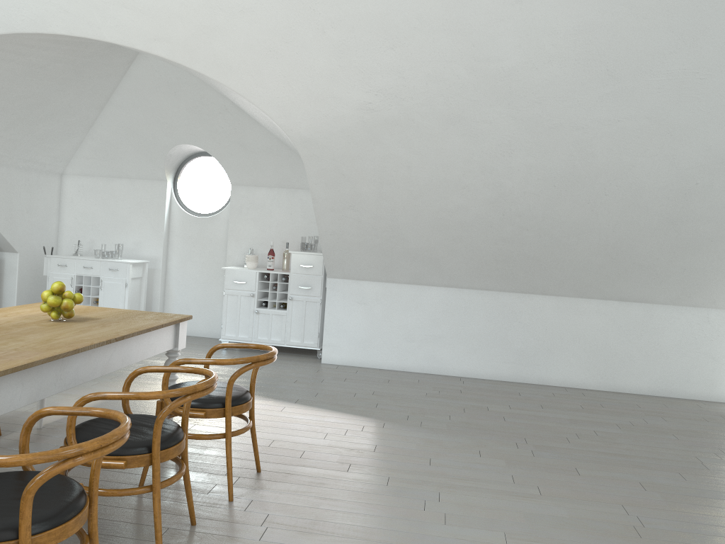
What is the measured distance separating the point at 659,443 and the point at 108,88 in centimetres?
608

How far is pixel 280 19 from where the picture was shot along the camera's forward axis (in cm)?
411

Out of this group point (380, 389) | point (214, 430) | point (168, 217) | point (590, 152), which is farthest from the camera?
point (168, 217)

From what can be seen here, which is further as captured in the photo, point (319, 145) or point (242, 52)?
point (319, 145)

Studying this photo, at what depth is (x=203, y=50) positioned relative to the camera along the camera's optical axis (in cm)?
441

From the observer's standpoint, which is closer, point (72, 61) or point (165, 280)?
point (72, 61)

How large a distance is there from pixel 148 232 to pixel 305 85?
3929 millimetres

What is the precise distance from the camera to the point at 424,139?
4817mm

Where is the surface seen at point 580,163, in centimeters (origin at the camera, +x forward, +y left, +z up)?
(480, -166, 69)

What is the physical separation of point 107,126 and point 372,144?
145 inches

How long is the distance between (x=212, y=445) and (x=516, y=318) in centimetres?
356

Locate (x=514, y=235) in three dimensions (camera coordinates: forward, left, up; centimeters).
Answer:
(562, -136, 16)

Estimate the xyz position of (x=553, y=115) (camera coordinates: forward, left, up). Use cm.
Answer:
(446, -136, 98)

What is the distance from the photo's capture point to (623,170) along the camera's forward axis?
4798 millimetres

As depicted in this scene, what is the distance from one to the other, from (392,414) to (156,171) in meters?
4.36

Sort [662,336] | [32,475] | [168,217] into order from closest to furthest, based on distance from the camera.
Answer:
[32,475]
[662,336]
[168,217]

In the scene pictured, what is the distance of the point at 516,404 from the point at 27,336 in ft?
13.1

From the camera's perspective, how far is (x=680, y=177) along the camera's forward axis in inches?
188

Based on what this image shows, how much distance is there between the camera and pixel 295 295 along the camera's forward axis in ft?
22.6

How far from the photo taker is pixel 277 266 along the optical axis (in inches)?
293

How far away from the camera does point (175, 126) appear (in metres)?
6.93

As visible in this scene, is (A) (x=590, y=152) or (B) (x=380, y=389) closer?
(A) (x=590, y=152)

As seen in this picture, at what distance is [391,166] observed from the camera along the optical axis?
5115 millimetres
